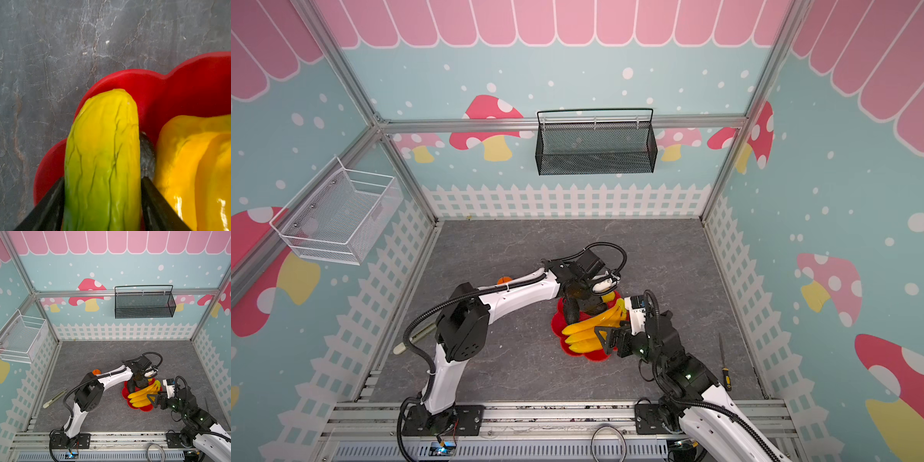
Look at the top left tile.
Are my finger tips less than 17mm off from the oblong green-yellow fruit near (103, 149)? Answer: no
